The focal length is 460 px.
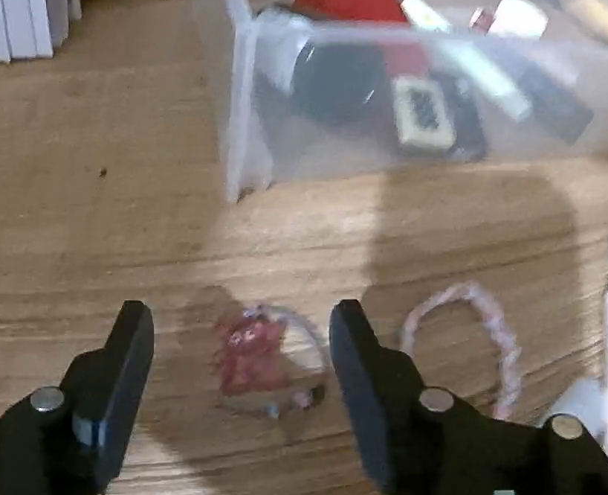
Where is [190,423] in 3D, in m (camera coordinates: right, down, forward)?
(-0.032, 0.053, 0.127)

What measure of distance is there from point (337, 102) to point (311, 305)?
0.07 m

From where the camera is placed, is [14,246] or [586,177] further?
[586,177]

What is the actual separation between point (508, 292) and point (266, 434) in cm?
10.8

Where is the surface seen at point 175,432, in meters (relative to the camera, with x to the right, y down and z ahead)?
(-0.037, 0.056, 0.125)

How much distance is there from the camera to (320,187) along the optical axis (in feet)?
0.60

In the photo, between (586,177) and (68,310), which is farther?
(586,177)

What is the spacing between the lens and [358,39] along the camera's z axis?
11.9 centimetres

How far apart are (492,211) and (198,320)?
0.13 m

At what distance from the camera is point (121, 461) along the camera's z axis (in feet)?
0.24

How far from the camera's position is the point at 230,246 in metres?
0.16

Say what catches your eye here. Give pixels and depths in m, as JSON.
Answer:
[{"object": "pink charm", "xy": [247, 356], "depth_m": 0.142}]

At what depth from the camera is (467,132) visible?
0.589 feet

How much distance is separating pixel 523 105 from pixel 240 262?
5.24 inches

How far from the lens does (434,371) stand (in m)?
0.15

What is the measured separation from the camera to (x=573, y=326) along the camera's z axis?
0.550 feet

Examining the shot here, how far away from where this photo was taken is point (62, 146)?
17.1 cm

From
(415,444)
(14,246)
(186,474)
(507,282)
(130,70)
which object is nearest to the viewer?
(415,444)
